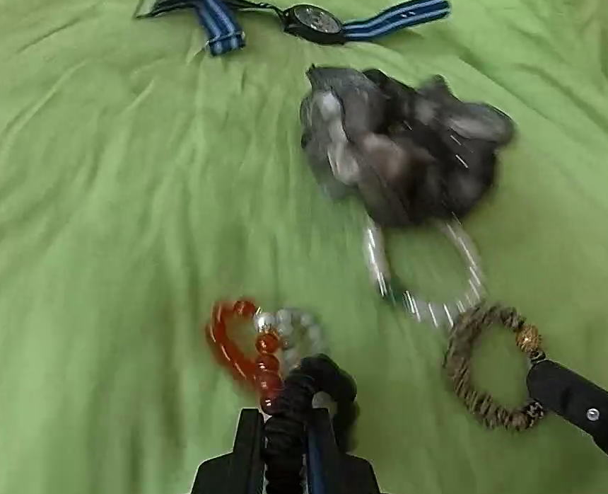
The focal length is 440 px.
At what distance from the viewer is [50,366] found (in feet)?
0.389

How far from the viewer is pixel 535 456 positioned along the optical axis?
0.529ft

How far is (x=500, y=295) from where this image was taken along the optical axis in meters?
0.206

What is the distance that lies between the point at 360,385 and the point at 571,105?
0.324 m

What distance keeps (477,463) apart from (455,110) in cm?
15.5

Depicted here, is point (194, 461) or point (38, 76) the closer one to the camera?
point (194, 461)

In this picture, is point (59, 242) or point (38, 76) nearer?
point (59, 242)

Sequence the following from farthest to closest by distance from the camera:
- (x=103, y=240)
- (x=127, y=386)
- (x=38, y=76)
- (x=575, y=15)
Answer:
(x=575, y=15) → (x=38, y=76) → (x=103, y=240) → (x=127, y=386)

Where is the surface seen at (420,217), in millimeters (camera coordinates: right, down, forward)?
(50, -13, 184)

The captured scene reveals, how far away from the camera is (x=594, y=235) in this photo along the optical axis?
268 mm

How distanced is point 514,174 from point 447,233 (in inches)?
3.56

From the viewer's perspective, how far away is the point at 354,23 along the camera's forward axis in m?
0.296

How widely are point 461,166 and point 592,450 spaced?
0.529ft

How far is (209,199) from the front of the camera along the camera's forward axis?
17.5cm

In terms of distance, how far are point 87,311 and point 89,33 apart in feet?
0.555

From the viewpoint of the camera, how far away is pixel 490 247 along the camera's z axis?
0.221 metres

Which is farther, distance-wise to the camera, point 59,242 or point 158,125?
point 158,125

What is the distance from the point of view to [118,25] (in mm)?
215

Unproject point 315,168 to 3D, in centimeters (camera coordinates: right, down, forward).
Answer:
(0.6, -3.7, 20.1)

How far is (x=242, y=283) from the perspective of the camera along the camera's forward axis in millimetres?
161

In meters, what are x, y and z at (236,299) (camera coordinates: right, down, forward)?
(-0.025, 0.019, 0.157)

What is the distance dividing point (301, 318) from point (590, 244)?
0.744 feet

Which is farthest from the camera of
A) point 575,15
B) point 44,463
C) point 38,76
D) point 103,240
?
point 575,15
